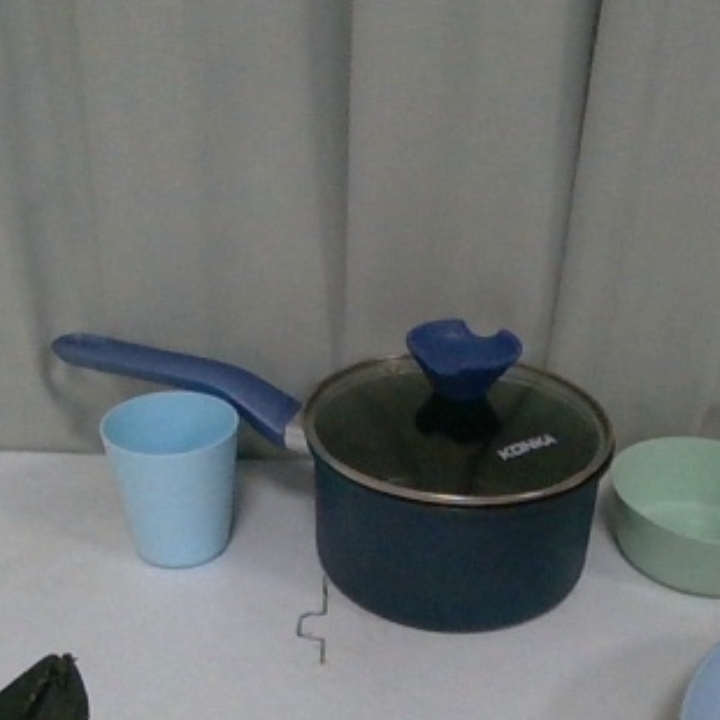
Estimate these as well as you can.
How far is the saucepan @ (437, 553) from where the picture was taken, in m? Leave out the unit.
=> 0.468
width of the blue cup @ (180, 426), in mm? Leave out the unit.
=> 65
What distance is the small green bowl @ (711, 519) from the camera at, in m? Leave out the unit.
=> 0.593
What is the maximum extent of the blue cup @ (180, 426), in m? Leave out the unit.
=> 0.105
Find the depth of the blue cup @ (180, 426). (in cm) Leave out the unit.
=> 56.2
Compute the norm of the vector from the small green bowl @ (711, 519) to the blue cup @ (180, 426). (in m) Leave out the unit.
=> 0.341
